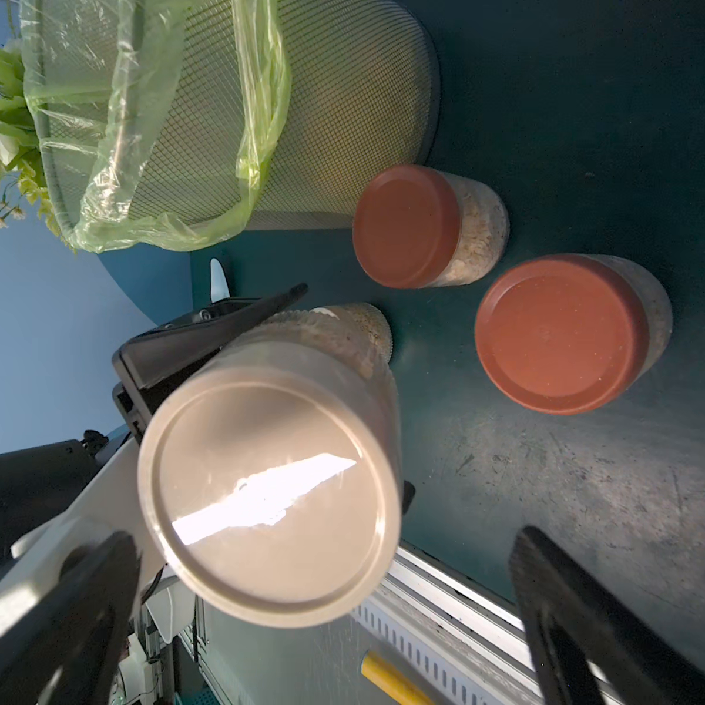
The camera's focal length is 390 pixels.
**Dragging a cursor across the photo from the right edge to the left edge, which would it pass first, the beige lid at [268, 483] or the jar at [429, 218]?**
the jar

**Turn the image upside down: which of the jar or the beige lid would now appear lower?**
the jar

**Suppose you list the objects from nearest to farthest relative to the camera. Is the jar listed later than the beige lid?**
yes

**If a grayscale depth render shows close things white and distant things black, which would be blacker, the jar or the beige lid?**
the jar

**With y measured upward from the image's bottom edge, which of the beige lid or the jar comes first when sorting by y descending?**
the jar

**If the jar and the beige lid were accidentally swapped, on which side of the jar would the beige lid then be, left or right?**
right

